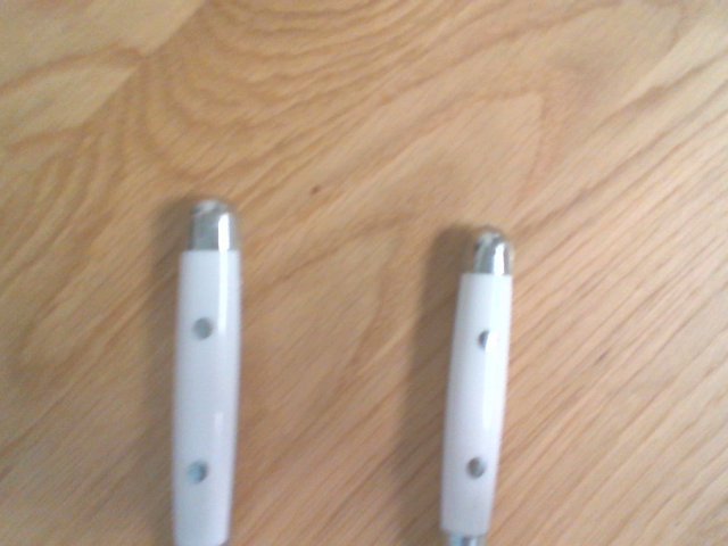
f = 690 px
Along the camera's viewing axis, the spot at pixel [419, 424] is 207 mm out.
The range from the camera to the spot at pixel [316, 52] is 206 mm.
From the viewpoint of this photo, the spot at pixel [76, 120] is 200 mm away.
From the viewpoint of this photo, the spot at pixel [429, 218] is 207 mm away.
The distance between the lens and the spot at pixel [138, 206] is 201 mm.
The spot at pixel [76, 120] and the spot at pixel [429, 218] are 106 mm apart.
